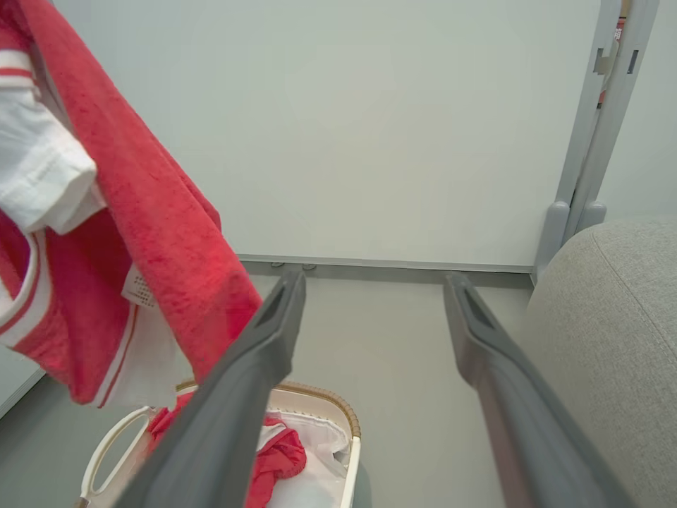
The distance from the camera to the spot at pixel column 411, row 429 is 21.6 inches.
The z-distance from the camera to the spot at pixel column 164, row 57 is 26.0 inches.
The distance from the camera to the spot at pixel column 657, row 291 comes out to 11.4 inches.
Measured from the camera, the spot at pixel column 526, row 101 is 22.4 inches away.
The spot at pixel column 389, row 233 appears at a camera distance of 30.3 inches.
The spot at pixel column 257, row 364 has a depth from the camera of 3.1 inches.
